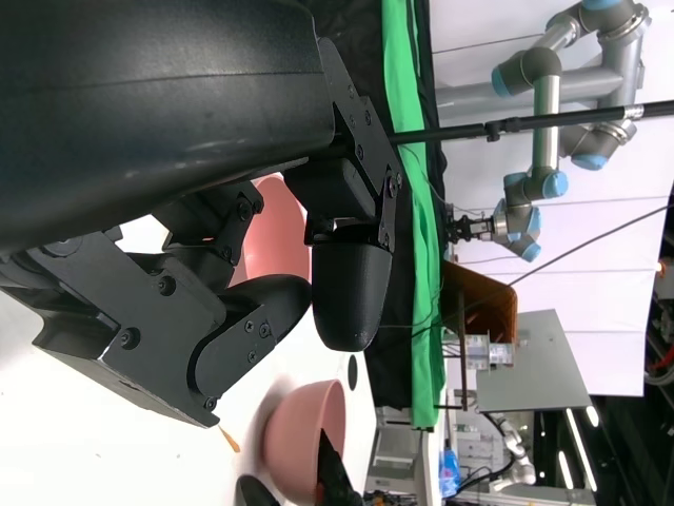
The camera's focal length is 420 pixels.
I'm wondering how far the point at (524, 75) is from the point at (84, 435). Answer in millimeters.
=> Roughly 1386mm in a straight line.
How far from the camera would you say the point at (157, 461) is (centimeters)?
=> 25.5cm from the camera.
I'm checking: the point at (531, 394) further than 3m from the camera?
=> no
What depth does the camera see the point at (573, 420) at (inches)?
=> I'd estimate 183.1in.
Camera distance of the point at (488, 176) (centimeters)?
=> 184.0cm, roughly.
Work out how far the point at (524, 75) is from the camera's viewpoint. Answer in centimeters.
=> The camera is 124.3cm from the point at (524, 75).
